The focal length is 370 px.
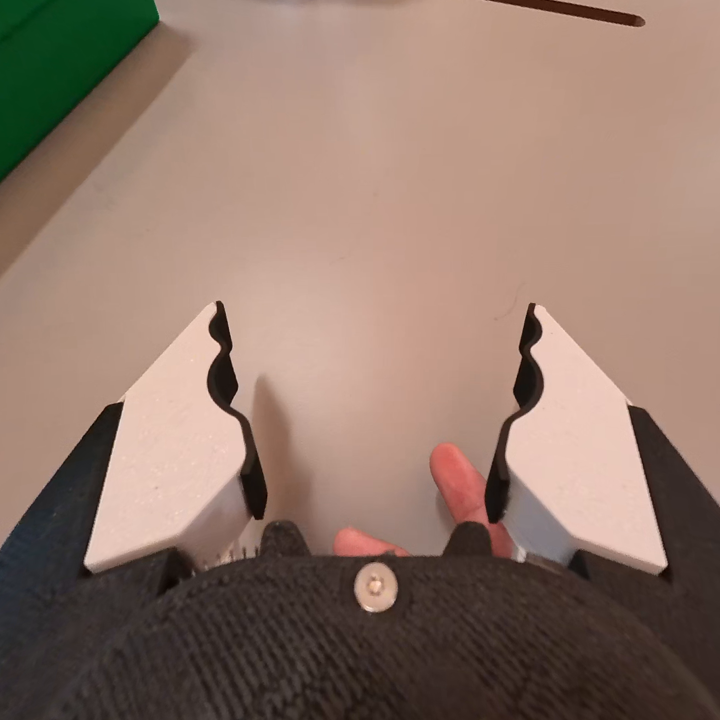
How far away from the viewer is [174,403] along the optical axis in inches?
3.41

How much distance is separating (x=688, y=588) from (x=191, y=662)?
67 millimetres

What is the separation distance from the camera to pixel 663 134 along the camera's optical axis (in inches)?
9.37

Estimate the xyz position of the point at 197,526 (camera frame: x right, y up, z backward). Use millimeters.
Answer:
(-26, -27, -65)

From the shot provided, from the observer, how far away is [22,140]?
0.744 feet

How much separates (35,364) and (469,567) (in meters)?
0.219

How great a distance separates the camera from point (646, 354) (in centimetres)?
18.4

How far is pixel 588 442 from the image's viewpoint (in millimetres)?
75

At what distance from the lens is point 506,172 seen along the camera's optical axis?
0.747ft

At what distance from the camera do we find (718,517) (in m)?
0.062

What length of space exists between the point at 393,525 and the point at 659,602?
0.382ft

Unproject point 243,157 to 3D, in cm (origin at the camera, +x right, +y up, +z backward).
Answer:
(-7.5, 13.4, -23.4)

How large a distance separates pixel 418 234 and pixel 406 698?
204mm

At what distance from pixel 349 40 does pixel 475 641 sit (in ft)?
1.226

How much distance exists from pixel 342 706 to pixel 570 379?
3.08 inches

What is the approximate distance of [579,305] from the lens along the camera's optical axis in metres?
0.194

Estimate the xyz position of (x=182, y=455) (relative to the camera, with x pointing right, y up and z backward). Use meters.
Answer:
(-0.034, -0.018, -0.075)

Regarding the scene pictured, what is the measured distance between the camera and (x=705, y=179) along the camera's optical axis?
22.4 centimetres
